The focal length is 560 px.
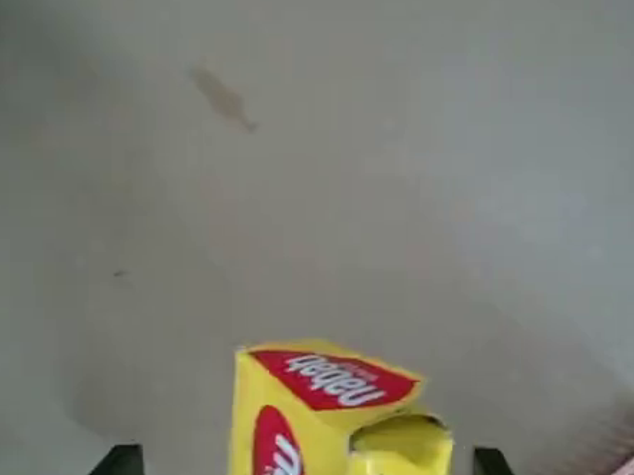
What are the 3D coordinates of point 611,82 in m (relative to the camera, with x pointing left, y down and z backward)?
(-0.280, -0.147, -0.524)

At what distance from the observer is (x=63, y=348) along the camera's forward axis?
58.9 cm

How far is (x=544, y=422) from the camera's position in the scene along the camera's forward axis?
638 millimetres

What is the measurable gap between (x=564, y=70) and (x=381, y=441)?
487 millimetres

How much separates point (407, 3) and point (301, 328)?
0.330m

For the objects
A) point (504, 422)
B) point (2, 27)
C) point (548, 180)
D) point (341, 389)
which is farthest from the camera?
point (504, 422)

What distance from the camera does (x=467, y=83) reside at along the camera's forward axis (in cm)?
52.0

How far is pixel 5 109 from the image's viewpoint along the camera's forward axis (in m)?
0.515

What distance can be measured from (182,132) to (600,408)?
56.2 cm

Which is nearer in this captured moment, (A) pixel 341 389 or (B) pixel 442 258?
(A) pixel 341 389

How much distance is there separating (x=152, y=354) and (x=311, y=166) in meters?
0.263

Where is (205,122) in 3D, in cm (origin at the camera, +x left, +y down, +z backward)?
(10.2, -10.5, -52.4)

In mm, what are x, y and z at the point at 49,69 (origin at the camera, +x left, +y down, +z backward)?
(235, -147, -506)

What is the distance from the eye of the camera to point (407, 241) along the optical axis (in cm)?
56.5

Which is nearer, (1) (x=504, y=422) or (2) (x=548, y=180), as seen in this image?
(2) (x=548, y=180)

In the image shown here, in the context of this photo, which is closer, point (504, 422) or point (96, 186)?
point (96, 186)

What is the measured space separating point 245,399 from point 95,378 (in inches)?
18.67

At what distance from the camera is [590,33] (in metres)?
0.510

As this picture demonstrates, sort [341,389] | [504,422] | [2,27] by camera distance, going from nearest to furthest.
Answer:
[341,389], [2,27], [504,422]

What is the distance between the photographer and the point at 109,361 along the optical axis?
0.595 metres

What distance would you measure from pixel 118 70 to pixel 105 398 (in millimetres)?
344

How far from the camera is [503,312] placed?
1.946 feet

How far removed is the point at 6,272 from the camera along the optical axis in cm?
56.2
